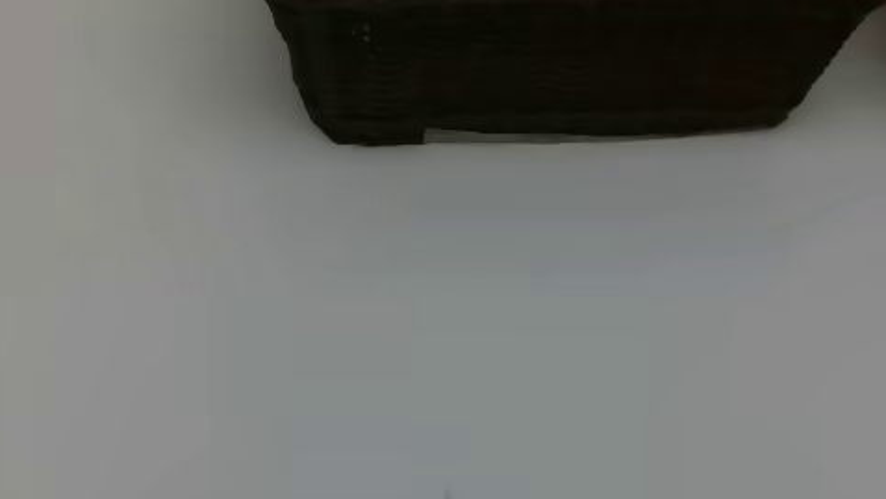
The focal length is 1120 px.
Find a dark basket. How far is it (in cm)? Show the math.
Location: (668, 38)
Endpoints: (286, 42), (844, 42)
Apparent span = 844 − 286 = 558 px
Real span ≈ 24.4 cm
Distance from the camera = focal length × real span / apparent span = 1120 × 24.4 / 558 = 49.0 cm
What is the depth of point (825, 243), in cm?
50.9
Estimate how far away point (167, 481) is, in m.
0.418
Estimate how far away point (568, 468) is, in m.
0.432
